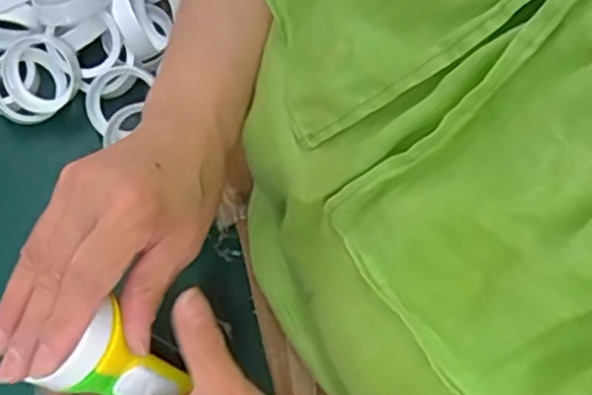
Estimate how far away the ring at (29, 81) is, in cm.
48.6
